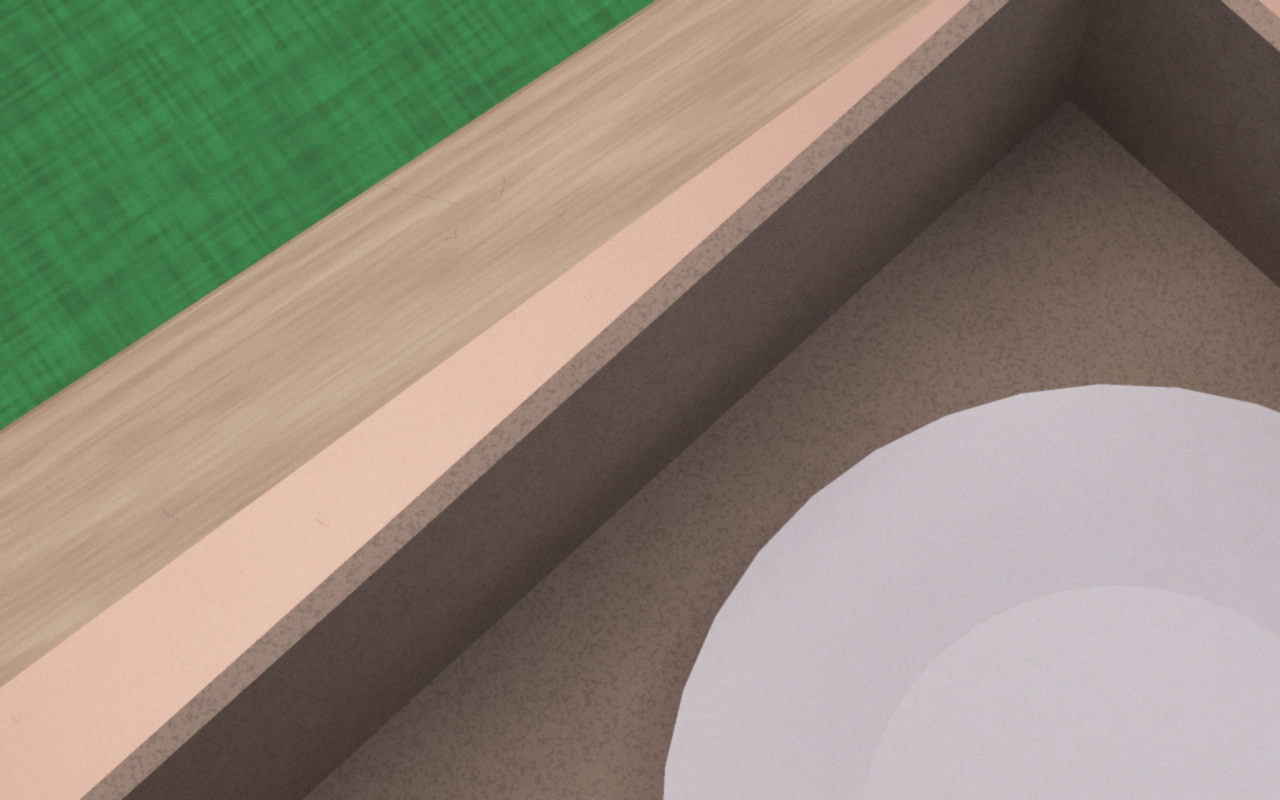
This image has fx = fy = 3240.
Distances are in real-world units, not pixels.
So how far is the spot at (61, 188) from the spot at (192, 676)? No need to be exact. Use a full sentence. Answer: Taking depth into account, the spot at (61, 188) and the spot at (192, 676) are 0.80 m apart.
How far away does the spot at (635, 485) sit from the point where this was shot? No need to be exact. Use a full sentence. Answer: The spot at (635, 485) sits 0.91 m from the camera.
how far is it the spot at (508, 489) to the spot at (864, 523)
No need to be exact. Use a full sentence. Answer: The direct distance between the spot at (508, 489) and the spot at (864, 523) works out to 0.12 m.
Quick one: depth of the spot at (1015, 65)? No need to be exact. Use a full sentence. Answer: The spot at (1015, 65) has a depth from the camera of 0.88 m.
